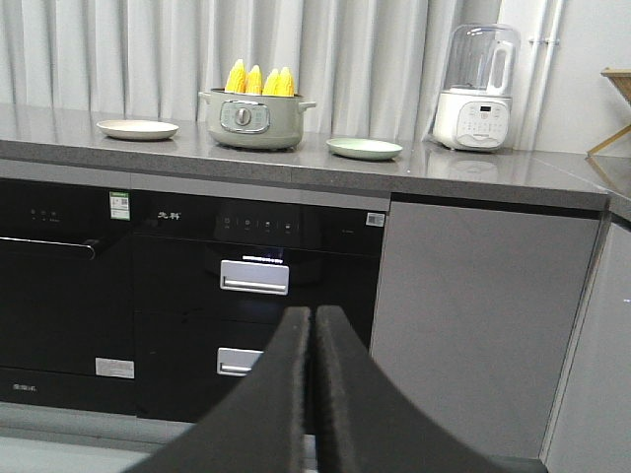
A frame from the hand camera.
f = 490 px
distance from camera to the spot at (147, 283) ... 3.9 feet
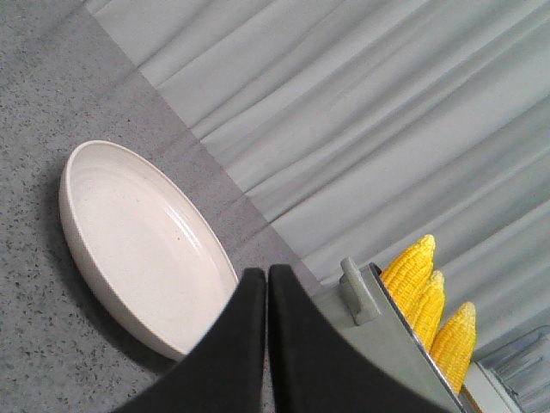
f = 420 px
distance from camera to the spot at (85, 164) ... 1.0 feet
